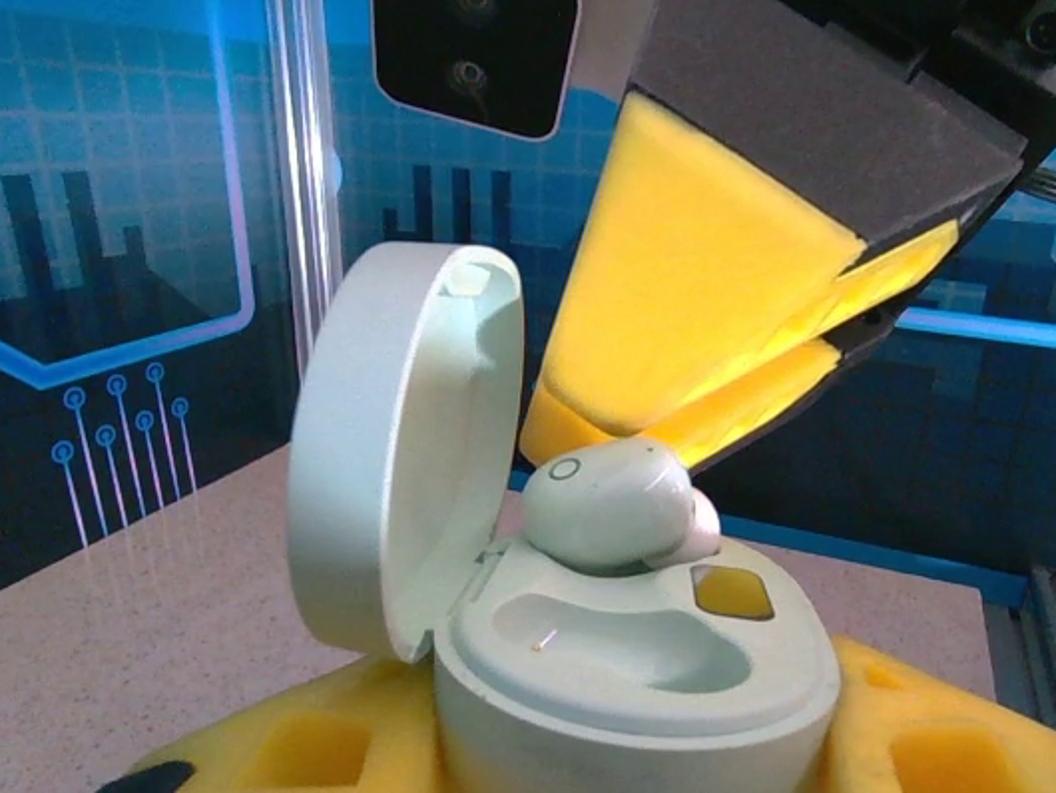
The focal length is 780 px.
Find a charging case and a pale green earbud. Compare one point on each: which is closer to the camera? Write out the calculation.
Charging case: at (636, 706), depth ≈ 6.1 cm
Pale green earbud: at (602, 507), depth ≈ 8.8 cm
Comparison: 6.1 < 8.8
Closer to the camera: charging case
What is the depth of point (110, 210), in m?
0.609
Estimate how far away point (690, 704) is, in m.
0.062
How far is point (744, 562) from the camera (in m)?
0.090
